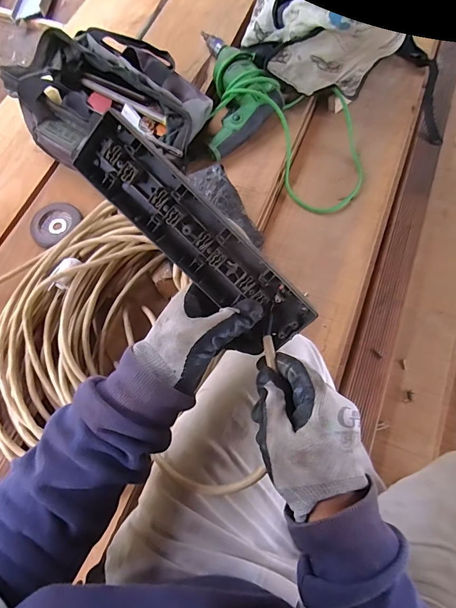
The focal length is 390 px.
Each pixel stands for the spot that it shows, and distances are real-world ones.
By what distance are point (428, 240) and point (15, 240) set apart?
2.722ft

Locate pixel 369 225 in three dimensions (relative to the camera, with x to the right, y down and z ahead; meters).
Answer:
(0.261, -0.144, 0.709)

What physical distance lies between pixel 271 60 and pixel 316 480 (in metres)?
0.70

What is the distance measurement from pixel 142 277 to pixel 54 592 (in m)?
0.40

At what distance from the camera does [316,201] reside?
73.0 centimetres

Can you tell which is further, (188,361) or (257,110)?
(257,110)

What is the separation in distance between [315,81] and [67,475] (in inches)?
28.40

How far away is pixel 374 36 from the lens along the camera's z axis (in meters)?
0.59

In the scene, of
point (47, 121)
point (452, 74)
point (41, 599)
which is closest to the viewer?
point (41, 599)

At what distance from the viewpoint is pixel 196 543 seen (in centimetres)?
37.9

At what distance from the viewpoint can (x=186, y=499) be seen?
391mm

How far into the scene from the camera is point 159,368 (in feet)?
1.03

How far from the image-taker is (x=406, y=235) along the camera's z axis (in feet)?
2.69

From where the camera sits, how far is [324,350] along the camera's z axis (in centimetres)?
61.5

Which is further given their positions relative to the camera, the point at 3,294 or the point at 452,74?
the point at 452,74

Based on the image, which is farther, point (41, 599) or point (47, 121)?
point (47, 121)

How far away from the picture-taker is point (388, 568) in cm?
26.4

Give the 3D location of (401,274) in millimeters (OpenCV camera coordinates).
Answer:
(353, -61, 782)

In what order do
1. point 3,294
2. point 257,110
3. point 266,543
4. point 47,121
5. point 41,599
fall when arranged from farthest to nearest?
point 257,110, point 47,121, point 3,294, point 266,543, point 41,599

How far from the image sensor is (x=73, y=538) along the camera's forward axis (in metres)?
0.31

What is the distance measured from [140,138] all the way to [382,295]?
0.60 m

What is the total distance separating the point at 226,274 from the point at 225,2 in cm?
84.0

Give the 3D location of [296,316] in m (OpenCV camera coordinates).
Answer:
(0.063, 0.012, 0.354)
